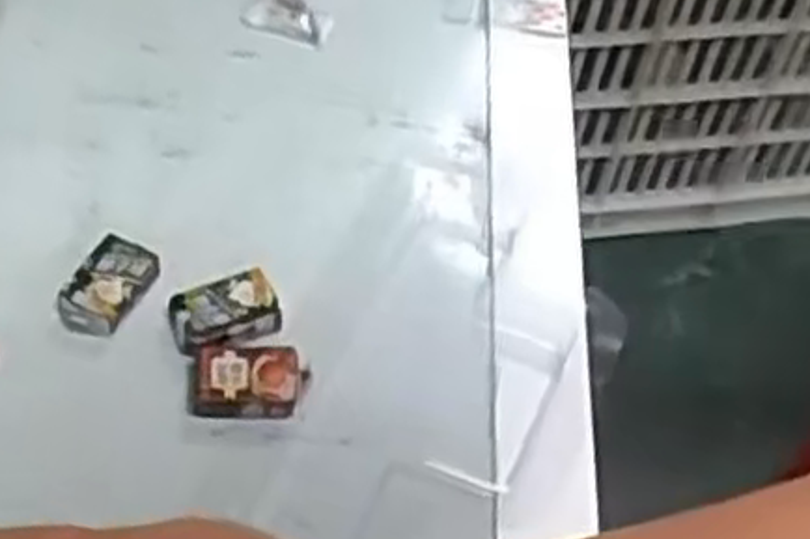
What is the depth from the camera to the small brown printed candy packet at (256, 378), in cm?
33.2
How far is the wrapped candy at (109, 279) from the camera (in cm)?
34.7
